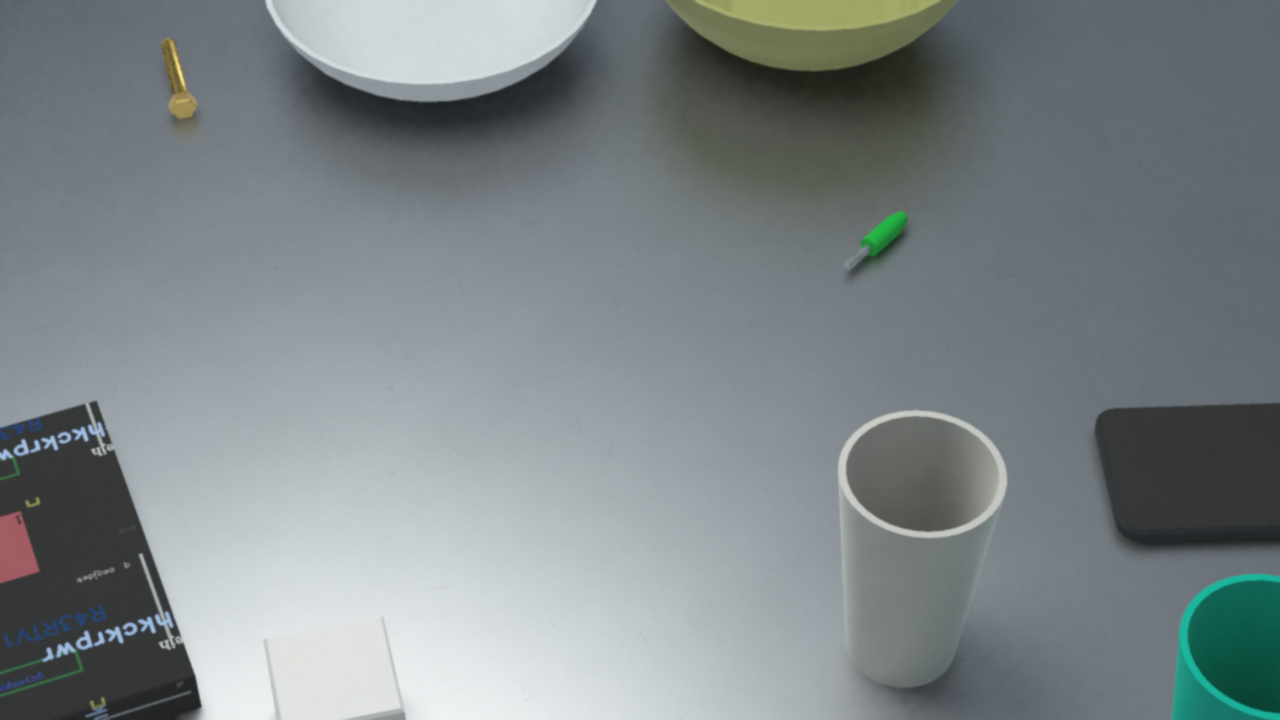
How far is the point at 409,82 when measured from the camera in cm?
127.9

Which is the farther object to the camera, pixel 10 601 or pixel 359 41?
pixel 359 41

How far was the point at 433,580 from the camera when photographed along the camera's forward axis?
1.116m

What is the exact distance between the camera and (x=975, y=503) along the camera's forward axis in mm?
1043

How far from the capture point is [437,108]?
4.372 ft

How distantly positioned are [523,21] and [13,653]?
480 millimetres

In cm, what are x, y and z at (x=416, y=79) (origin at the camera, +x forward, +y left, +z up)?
(134.2, 11.7, 14.7)

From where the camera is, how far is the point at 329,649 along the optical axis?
1.029 m

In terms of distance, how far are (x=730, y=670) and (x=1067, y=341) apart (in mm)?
255

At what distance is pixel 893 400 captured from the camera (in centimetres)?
119.1

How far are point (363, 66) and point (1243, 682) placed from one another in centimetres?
58.1

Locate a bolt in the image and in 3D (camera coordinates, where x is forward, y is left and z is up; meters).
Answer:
[180, 96], at (1.319, 0.237, 0.136)

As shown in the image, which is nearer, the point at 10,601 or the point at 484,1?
the point at 10,601

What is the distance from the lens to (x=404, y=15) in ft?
4.524

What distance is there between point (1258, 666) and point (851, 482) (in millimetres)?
177

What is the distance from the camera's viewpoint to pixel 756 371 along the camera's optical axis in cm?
120.4

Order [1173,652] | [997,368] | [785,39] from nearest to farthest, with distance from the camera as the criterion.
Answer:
[1173,652], [997,368], [785,39]

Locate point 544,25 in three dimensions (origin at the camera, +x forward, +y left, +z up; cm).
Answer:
(136.4, 5.1, 17.9)
